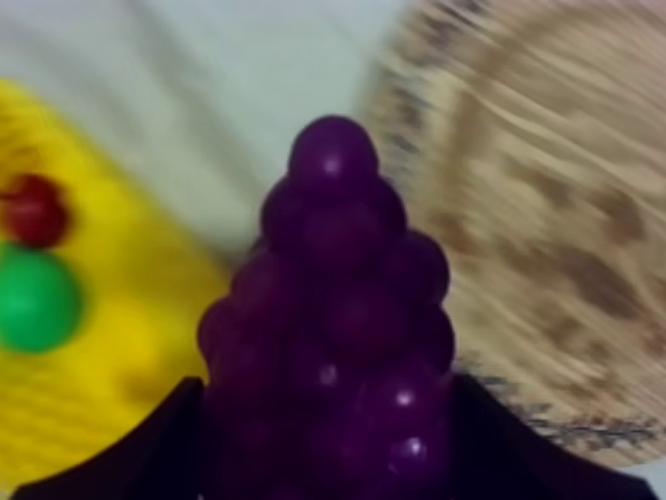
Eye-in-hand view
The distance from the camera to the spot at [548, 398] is 29cm.
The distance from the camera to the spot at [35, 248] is 31cm.
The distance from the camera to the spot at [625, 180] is 27cm.
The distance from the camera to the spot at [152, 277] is 33cm.
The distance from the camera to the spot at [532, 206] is 29cm.
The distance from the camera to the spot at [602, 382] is 29cm.
